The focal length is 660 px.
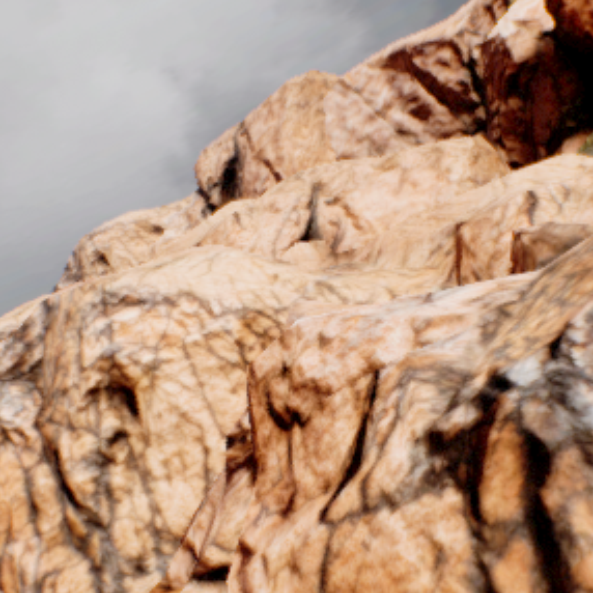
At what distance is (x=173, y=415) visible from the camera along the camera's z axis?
24.7 m

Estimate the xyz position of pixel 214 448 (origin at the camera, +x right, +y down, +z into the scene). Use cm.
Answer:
(-296, 561, 2418)

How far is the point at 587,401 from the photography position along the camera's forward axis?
6.63 m

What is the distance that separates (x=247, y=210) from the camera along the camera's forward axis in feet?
150

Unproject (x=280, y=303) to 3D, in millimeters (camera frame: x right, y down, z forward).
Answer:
(-589, 339, 26690)

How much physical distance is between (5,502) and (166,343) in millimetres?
9049

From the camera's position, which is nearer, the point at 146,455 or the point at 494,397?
the point at 494,397

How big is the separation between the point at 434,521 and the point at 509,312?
3367mm

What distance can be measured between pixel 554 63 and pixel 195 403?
41.1 meters

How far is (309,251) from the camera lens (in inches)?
1680

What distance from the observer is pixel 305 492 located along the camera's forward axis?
10734 millimetres

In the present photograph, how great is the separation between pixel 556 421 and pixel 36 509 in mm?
23537

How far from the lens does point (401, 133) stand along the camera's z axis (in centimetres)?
7482

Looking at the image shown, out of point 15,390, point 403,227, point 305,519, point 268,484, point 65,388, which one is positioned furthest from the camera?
point 403,227

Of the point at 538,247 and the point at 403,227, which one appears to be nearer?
the point at 538,247

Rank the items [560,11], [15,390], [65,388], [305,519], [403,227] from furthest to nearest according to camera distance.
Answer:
[560,11] → [403,227] → [15,390] → [65,388] → [305,519]

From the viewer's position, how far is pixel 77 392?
25607 mm

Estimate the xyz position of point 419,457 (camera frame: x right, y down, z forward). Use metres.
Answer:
(1.54, 2.01, 8.13)

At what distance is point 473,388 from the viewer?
26.8ft

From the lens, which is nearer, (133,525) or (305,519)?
(305,519)

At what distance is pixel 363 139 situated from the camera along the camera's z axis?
7788 cm

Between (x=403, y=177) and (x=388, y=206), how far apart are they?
209cm

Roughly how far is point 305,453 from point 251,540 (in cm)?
171
